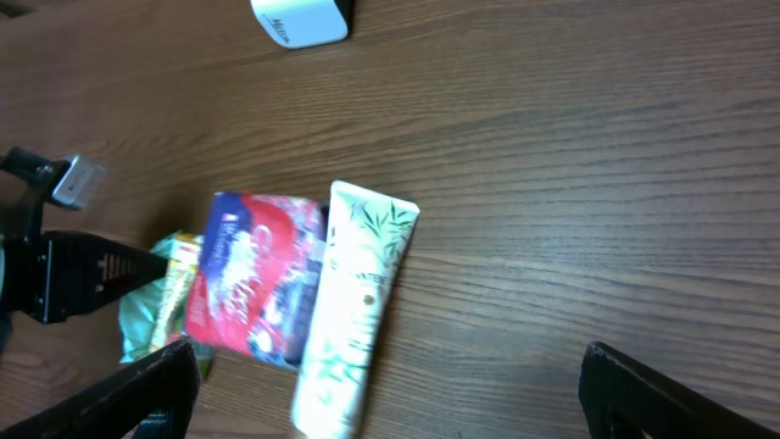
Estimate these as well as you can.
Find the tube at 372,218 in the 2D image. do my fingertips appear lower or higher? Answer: lower
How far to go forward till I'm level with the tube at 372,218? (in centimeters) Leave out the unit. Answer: 20.5
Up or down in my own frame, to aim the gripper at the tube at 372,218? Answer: down
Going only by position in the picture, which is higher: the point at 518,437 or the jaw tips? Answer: the jaw tips
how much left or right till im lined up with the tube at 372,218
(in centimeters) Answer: 1.2 to the left
